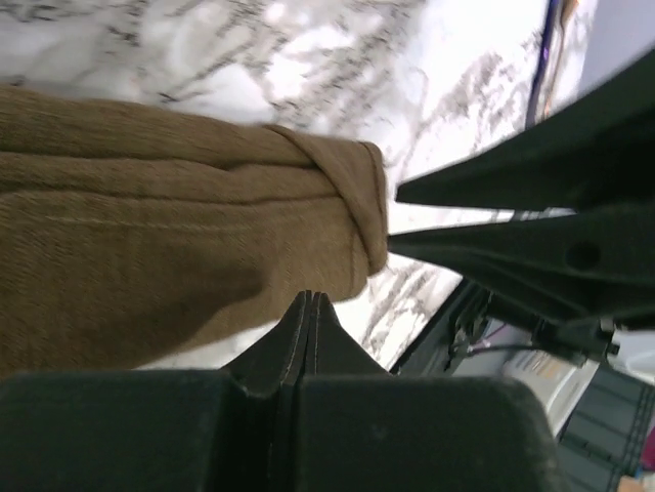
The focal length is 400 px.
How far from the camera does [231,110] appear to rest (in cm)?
15.2

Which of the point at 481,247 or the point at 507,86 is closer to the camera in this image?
the point at 481,247

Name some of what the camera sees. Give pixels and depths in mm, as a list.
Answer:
- blue-handled utensil (546, 51): 397 mm

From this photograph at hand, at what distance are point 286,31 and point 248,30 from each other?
19mm

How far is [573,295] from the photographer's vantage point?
143 millimetres

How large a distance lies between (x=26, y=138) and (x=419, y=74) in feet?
0.690

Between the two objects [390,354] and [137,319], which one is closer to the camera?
[137,319]

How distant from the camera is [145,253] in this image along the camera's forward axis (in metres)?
0.119

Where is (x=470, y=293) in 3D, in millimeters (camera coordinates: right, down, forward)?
(157, 48, 448)

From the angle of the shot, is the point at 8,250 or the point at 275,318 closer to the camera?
the point at 8,250

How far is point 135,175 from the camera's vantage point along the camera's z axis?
111mm

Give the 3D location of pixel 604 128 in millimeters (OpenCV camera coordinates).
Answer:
(78, -35, 113)

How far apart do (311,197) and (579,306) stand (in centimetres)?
11.0

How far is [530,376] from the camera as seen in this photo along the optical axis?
735 mm

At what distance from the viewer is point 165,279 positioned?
0.414ft

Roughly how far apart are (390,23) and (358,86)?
3.8cm

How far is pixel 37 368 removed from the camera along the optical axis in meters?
0.105

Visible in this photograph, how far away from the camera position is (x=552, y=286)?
0.145 metres
